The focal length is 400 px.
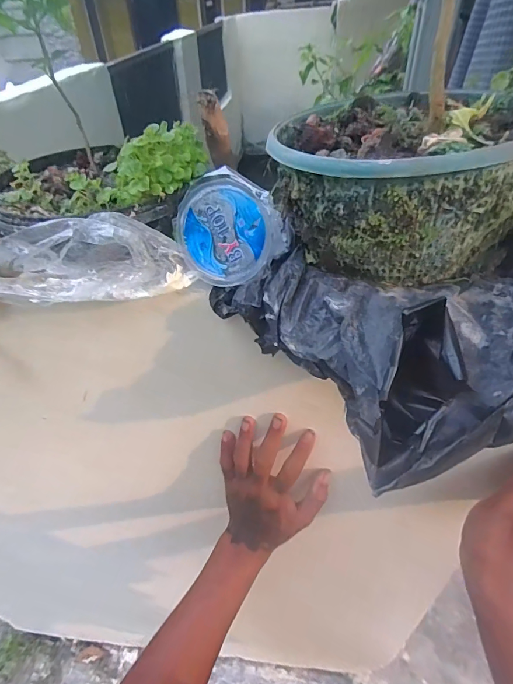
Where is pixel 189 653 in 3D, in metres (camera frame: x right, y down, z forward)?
(-0.068, 0.304, 0.402)

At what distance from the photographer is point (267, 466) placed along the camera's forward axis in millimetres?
413

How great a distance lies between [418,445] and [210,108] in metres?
0.310

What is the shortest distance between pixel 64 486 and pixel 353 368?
58.8 centimetres

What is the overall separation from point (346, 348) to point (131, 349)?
0.719 feet

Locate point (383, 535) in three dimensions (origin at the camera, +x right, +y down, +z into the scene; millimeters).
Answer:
(388, 596, 1284)

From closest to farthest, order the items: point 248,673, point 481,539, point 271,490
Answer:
1. point 481,539
2. point 271,490
3. point 248,673

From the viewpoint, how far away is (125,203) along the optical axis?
292 mm

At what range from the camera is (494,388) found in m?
0.215

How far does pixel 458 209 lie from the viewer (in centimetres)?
22.6

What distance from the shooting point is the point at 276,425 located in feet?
1.302

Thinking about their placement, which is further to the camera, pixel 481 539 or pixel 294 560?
pixel 294 560

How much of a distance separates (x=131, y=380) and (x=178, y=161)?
0.735ft

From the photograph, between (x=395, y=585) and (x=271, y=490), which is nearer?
(x=271, y=490)

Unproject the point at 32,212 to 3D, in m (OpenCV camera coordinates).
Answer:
(-0.176, -0.103, 0.298)

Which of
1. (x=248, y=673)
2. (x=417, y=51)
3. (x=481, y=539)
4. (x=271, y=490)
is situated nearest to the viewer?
(x=481, y=539)

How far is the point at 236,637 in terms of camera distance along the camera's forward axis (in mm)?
1285

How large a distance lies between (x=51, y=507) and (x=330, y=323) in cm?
65.8

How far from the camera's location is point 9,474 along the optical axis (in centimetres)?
65.6

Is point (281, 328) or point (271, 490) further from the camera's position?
point (271, 490)

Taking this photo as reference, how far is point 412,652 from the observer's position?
1120mm

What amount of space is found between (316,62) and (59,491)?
1.489 m

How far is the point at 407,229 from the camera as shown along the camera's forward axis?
231 mm
